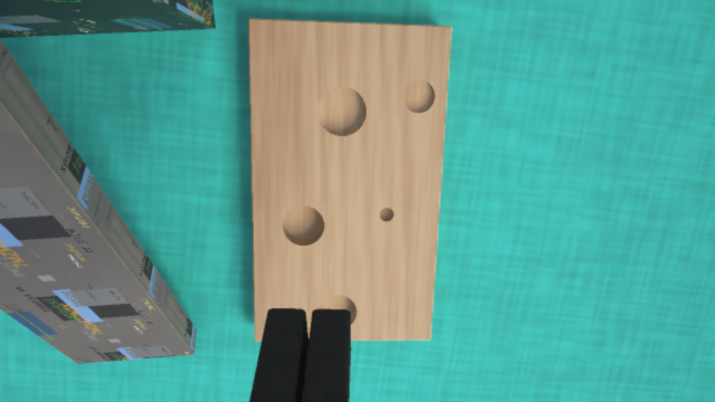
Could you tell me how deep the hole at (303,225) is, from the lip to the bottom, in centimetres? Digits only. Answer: 0.8
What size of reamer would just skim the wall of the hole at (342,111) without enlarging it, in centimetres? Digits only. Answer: 1.9
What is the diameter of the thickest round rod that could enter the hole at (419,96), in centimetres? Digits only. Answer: 1.3
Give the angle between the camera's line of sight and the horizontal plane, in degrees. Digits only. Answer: 76
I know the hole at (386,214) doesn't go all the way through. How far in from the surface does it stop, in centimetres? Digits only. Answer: 0.4
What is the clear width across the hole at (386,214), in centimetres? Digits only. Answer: 0.6
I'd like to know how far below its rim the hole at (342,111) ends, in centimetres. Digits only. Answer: 0.6
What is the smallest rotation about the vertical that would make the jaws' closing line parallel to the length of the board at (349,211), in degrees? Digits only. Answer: 89
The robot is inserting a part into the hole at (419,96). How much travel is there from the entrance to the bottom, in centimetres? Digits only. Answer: 0.3
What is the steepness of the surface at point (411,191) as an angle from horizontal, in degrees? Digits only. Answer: 0
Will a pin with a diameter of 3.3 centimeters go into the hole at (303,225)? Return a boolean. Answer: False
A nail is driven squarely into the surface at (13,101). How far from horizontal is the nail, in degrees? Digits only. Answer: 0
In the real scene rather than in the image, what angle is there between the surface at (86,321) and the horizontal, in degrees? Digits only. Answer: 41
